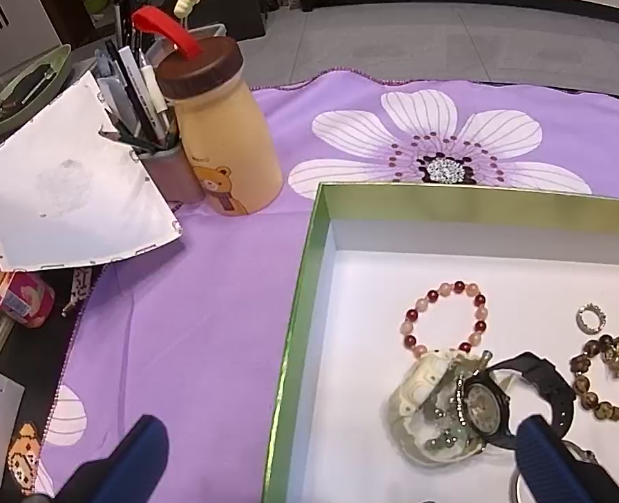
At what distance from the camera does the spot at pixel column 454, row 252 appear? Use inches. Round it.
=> The spot at pixel column 454, row 252 appears at a camera distance of 11 inches.
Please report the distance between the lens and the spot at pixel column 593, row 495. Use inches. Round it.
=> The spot at pixel column 593, row 495 appears at a camera distance of 2 inches.
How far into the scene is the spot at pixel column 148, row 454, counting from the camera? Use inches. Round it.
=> Relative to the camera, the spot at pixel column 148, row 454 sits at a depth of 3 inches.
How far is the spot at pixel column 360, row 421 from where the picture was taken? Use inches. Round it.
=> The camera is separated from the spot at pixel column 360, row 421 by 9 inches.
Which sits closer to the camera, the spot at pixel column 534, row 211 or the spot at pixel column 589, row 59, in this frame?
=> Of the spot at pixel column 534, row 211 and the spot at pixel column 589, row 59, the lower depth value goes to the spot at pixel column 534, row 211.
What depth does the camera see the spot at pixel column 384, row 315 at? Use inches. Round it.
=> The distance between the camera and the spot at pixel column 384, row 315 comes out to 11 inches.
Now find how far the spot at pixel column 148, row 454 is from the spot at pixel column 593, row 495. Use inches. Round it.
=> The Euclidean distance from the spot at pixel column 593, row 495 to the spot at pixel column 148, row 454 measures 4 inches.
